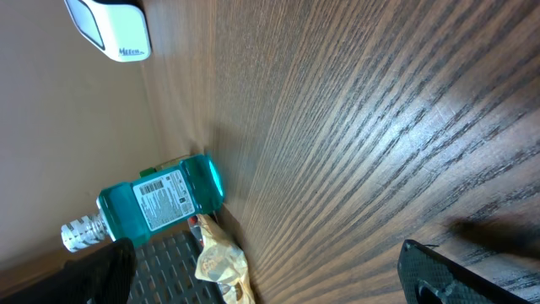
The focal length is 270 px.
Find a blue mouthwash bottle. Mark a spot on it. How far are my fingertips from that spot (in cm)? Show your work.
Where the fingertips would meet: at (266, 251), depth ≈ 9.5 cm
Blue mouthwash bottle: at (143, 205), depth ≈ 31.2 cm
Ahead = object depth - fingertip depth = 31.2 - 9.5 = 21.7 cm
Right of the fingertips ≈ -14.1 cm
Down from the fingertips ≈ 2.7 cm
Distance = √(ahead² + right² + down²) = √(21.7² + (-14.1)² + 2.7²) = 26.0 cm
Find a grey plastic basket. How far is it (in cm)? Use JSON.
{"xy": [165, 284], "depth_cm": 56.1}
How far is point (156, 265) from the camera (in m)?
0.577
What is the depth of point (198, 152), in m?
0.395
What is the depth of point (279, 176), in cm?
19.0
